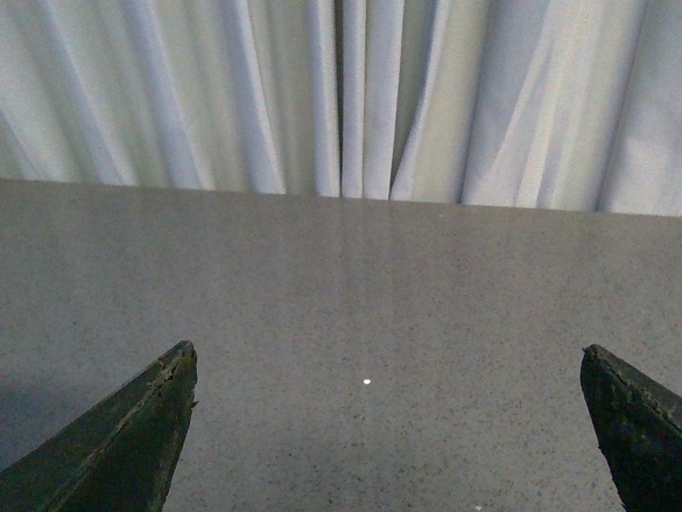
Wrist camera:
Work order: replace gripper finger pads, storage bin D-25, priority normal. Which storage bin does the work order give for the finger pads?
Bin D-25

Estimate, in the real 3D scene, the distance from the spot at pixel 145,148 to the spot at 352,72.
approximately 0.388 meters

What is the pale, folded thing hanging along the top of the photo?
It is a pale curtain hanging in folds.

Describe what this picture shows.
A bare, speckled grey-brown surface stretches toward pale hanging drapery, with two dark gripper fingers reaching in at the lower left and right.

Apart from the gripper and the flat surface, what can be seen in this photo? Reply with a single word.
Curtain

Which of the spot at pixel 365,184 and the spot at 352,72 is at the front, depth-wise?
the spot at 352,72

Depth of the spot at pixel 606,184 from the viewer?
approximately 0.621 meters

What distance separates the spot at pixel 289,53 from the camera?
approximately 0.608 meters

